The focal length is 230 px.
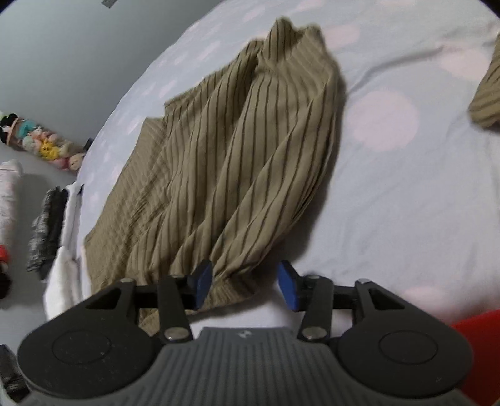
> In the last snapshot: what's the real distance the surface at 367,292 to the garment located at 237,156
The segment joining the surface at 367,292 and the garment located at 237,156 has a length of 16.5 cm.
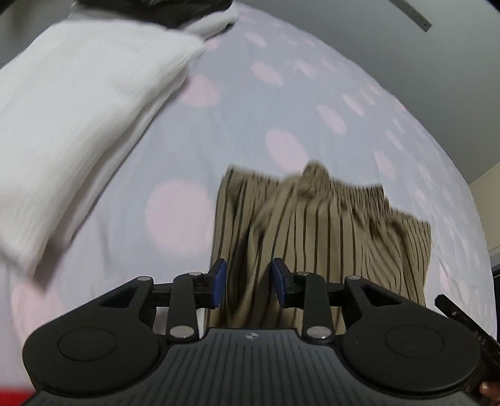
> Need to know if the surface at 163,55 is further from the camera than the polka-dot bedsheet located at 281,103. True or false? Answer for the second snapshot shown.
false
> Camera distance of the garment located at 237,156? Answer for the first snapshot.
The camera is separated from the garment located at 237,156 by 21.1 cm.
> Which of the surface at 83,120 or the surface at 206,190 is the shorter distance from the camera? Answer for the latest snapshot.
Of the two, the surface at 83,120 and the surface at 206,190, the one nearest the camera is the surface at 83,120.
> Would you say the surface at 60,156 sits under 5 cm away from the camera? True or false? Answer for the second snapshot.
false
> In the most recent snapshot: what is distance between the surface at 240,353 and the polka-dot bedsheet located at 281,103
A straight line from the surface at 240,353 to the polka-dot bedsheet located at 281,103 would be 38.0 cm long.
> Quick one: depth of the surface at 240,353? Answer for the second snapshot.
Looking through the camera, the surface at 240,353 is about 5.2 cm away.
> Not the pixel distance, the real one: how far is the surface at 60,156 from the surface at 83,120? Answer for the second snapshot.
In the real scene, the surface at 60,156 and the surface at 83,120 are separated by 3.4 cm, point to point.
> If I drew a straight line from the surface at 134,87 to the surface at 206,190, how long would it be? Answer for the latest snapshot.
Measured point to point, the surface at 134,87 and the surface at 206,190 are 12.6 cm apart.
